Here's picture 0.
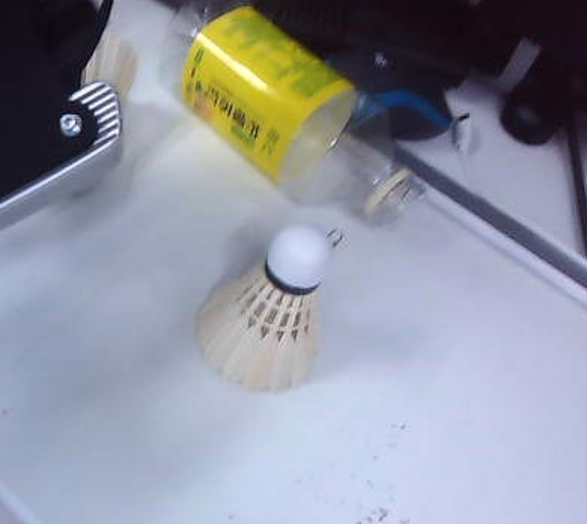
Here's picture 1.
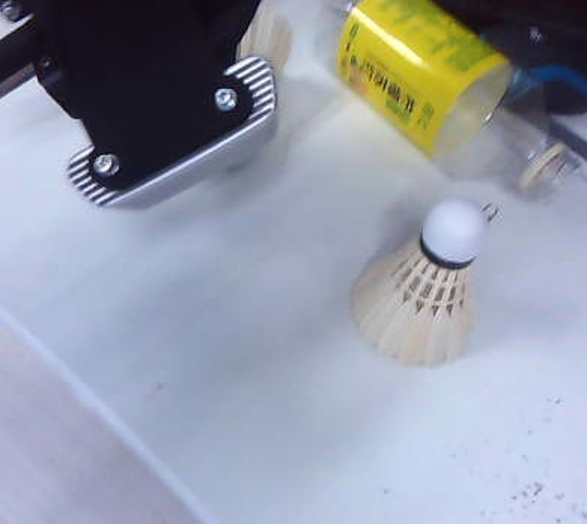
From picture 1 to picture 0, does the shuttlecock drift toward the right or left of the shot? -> Left
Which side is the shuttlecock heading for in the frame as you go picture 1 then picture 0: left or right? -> Left
